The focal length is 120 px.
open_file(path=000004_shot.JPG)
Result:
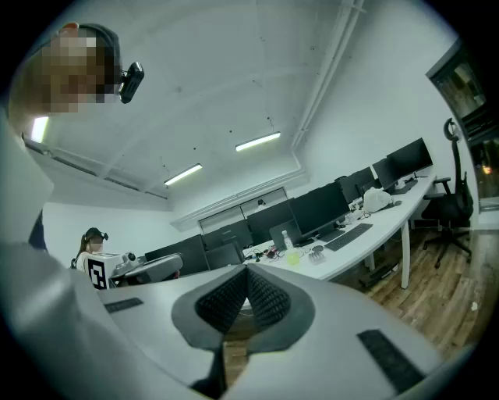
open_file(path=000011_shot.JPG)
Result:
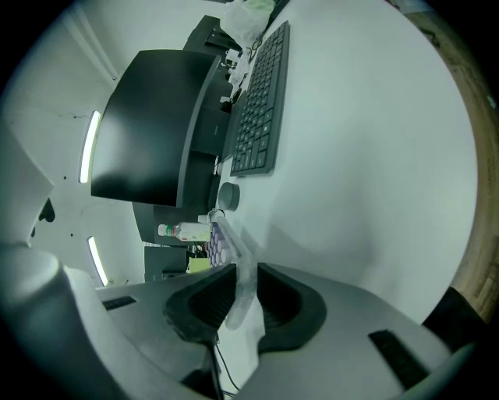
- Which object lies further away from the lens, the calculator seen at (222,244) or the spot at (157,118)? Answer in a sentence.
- The spot at (157,118), it's more distant.
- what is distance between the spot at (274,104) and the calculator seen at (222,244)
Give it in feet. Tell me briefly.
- Roughly 0.6 ft.
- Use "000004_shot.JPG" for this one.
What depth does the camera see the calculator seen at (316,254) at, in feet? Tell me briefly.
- About 2.2 ft.
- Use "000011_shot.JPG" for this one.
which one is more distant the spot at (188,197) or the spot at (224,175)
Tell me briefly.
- Looks like the spot at (188,197).
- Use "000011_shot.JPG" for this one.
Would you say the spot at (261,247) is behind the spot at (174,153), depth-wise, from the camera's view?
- No
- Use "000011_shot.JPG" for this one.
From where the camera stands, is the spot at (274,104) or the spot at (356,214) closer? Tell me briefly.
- The spot at (356,214), it seems.
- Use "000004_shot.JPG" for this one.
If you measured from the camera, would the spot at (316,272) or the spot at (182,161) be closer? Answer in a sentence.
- That would be the spot at (316,272).
